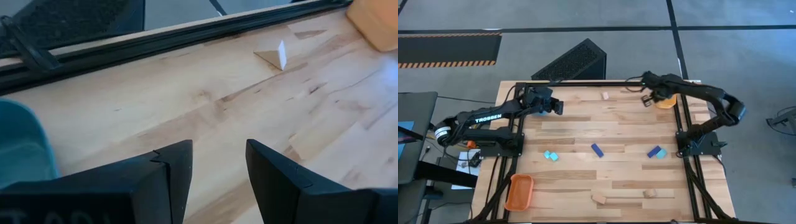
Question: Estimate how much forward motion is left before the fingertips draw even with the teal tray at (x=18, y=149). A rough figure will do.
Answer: roughly 7 centimeters

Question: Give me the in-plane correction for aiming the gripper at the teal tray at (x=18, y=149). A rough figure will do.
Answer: 18 centimeters to the left, then 4 centimeters down

